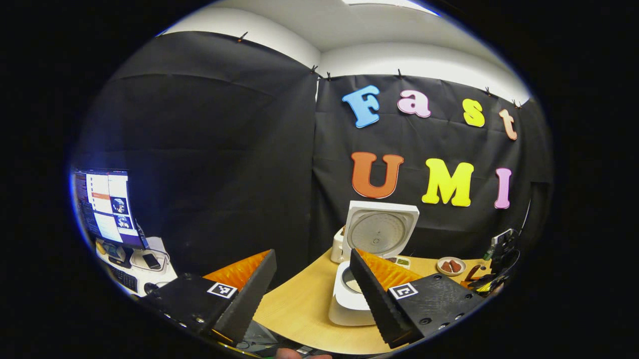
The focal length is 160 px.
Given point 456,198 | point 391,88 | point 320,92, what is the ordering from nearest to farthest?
point 456,198 → point 391,88 → point 320,92

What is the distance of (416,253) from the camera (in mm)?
743

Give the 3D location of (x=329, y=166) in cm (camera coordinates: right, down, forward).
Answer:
(6.3, -9.0, 100.4)

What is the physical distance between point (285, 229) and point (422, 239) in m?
0.832

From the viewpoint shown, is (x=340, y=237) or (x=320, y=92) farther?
(x=320, y=92)

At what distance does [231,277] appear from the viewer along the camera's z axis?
0.079m

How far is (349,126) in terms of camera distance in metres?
0.982

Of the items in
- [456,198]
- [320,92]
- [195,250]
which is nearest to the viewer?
[195,250]

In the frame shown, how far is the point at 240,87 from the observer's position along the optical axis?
1.892 feet

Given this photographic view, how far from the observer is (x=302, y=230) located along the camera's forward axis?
1008mm

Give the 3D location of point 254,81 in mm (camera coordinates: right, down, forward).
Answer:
(-329, -571, 620)

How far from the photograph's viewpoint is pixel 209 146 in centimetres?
55.4

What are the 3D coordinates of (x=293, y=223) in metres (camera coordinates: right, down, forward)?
(-0.159, 0.307, 0.949)

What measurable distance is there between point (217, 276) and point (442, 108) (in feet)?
3.979

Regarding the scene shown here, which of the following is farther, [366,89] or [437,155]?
[366,89]

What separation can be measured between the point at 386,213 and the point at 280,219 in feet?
2.069

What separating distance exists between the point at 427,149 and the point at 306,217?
35.46 inches

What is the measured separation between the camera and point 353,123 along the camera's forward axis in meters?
0.972

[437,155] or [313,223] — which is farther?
[313,223]

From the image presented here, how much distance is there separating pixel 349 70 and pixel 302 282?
1572mm

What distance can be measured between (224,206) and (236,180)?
0.492 feet

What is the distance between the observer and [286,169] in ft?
2.900

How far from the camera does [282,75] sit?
2.422 ft
